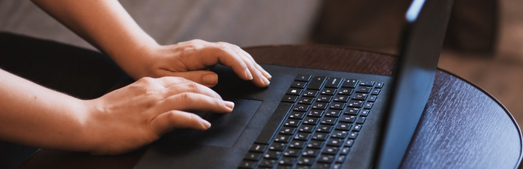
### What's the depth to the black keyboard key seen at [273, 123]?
about 0.95 m

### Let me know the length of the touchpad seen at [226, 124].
about 0.11 m

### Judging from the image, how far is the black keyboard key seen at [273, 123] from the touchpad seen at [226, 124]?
about 0.07 m

